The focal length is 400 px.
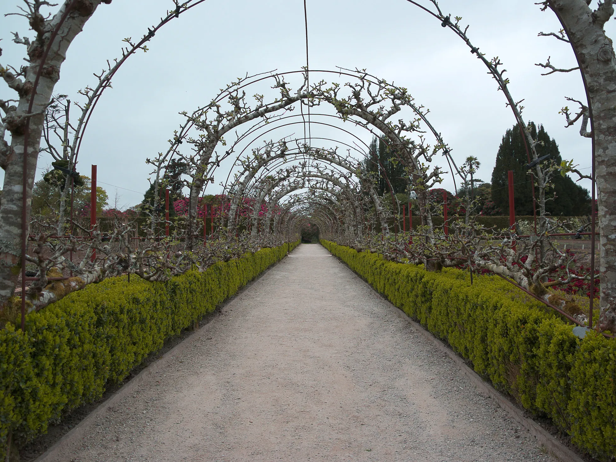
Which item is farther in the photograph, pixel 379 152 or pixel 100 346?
pixel 379 152

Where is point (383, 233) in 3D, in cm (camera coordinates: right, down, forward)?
(190, 6, 1010)

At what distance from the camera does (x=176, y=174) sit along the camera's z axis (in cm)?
723

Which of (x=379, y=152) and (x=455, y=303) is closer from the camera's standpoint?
(x=455, y=303)

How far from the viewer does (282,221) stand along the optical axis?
25.3 metres

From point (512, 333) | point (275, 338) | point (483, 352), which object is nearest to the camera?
point (512, 333)

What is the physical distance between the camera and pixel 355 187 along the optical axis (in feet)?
44.7

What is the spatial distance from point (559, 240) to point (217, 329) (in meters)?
9.01

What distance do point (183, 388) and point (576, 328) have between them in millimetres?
3044

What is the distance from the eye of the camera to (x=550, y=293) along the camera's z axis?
2.93 metres

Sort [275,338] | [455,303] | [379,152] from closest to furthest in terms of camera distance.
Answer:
[455,303] < [275,338] < [379,152]

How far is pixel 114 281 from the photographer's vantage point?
4046 millimetres

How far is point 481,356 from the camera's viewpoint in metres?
3.42

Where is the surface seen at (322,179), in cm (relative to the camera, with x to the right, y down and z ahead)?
(52, -187, 1452)

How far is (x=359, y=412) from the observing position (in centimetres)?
307

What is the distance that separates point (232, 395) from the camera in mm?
3400

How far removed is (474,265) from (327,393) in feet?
6.86

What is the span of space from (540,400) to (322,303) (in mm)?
5487

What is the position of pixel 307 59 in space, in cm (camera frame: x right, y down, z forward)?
(-1, -258, 604)

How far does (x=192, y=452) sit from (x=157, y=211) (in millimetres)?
4639

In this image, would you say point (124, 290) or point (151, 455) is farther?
point (124, 290)

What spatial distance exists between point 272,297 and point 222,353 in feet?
13.5

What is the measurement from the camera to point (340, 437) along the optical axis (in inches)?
107
